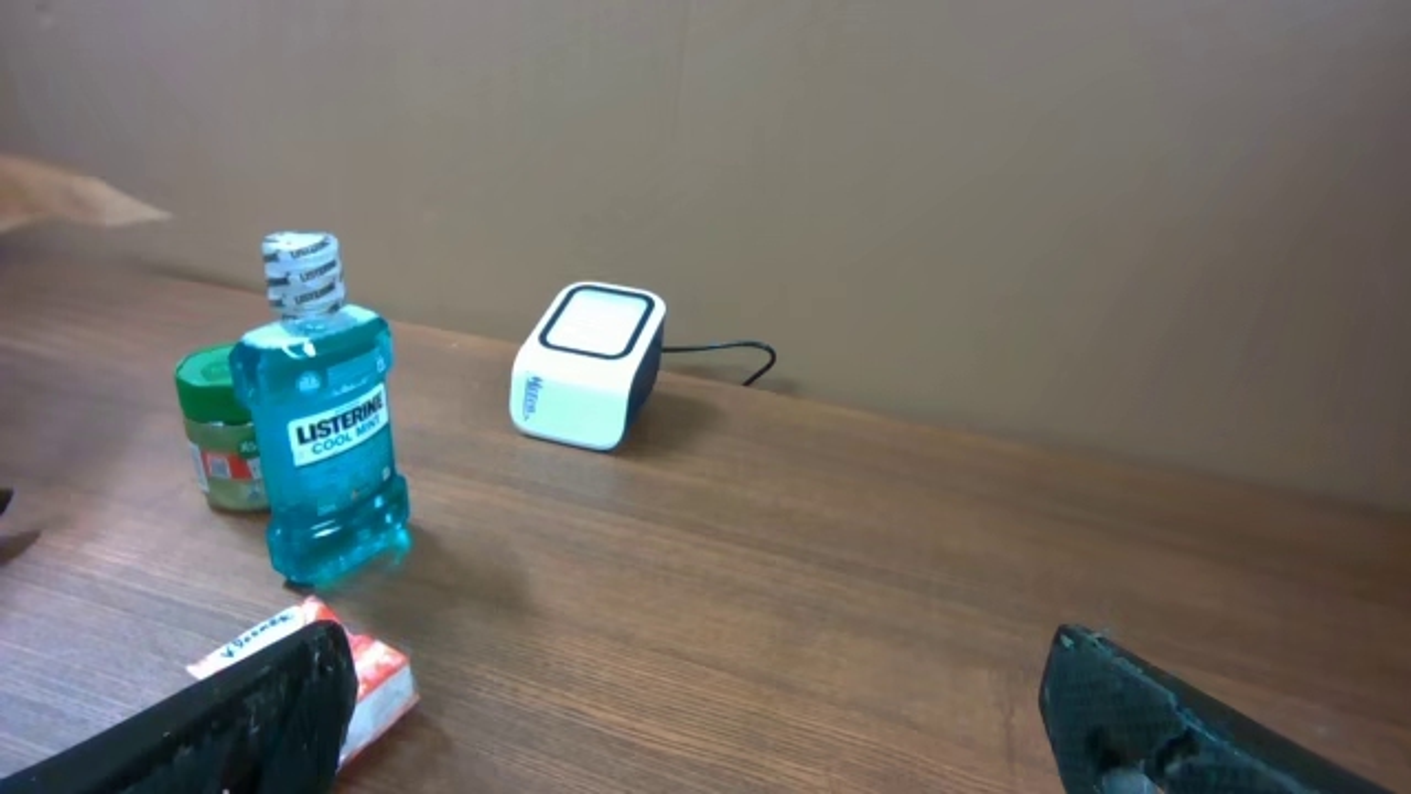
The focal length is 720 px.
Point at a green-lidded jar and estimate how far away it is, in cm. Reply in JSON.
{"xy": [217, 420], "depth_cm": 38.5}
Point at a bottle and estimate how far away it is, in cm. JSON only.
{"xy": [311, 362], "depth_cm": 32.4}
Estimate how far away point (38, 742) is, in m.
0.276
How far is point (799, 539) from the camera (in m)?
0.446
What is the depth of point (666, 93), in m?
0.593
